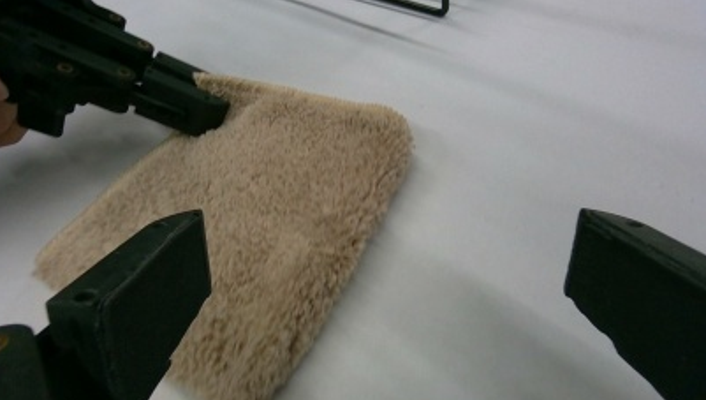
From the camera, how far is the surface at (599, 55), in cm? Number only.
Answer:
18.4
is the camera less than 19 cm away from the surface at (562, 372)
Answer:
Yes
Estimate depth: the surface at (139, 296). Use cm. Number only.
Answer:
6.5
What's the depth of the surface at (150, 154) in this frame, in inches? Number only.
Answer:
7.6
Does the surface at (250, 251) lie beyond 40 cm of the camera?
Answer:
No
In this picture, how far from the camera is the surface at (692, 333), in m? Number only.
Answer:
0.062
